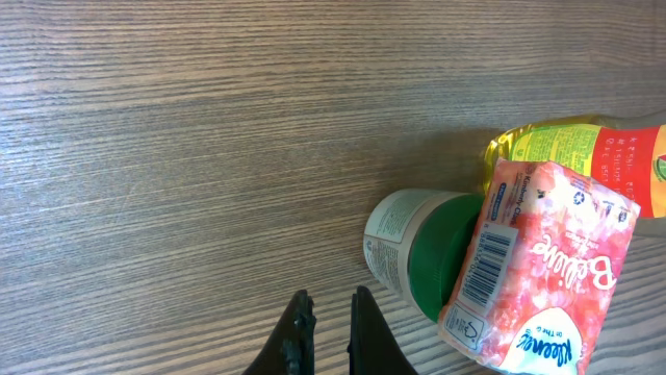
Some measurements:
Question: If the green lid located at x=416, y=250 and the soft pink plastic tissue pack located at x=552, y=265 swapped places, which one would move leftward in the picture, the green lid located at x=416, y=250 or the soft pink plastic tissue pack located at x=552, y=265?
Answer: the soft pink plastic tissue pack

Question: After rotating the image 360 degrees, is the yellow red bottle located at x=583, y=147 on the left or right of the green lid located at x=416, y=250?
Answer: right

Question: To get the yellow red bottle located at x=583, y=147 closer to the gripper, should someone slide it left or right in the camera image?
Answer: left

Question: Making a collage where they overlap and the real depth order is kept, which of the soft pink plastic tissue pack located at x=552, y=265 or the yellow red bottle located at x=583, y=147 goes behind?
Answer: the yellow red bottle

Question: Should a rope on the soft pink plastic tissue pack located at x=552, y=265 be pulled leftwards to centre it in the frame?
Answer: yes

